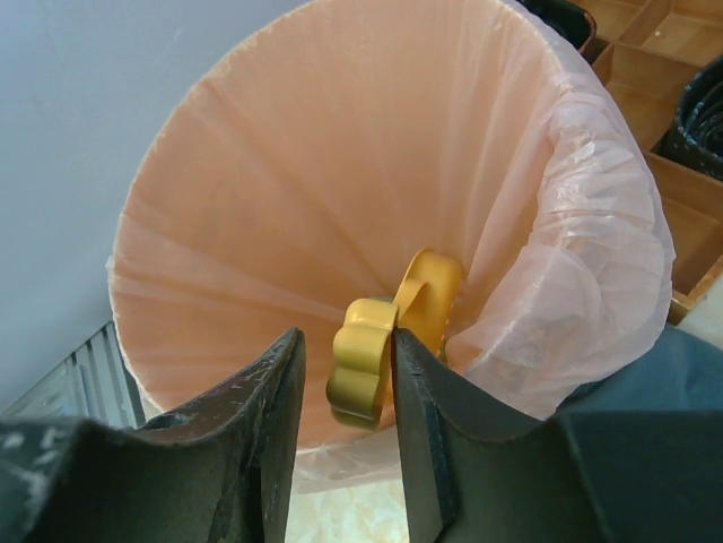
Input: what is distance of the spot at (618, 68) to the camera
Answer in cm.
Output: 39.4 cm
Input: What depth would a depth sensor at the camera report for the spot at (589, 45) in cm?
Output: 36.2 cm
Input: What's the depth to the spot at (706, 240) in cm?
Output: 33.2 cm
Input: How distant is the spot at (618, 68) from the spot at (706, 240) in cm?
Output: 17.4 cm
Input: How far from the camera would you say the spot at (572, 187) is in cm?
Output: 14.4 cm
Input: The spot at (677, 129) and the spot at (481, 161): distance in cm?
Output: 18.3 cm
Input: How far away from the viewer does the spot at (247, 191) sit in cm?
Output: 29.1 cm
Input: How far back from the lens is the spot at (481, 161) in cm?
Output: 23.4 cm
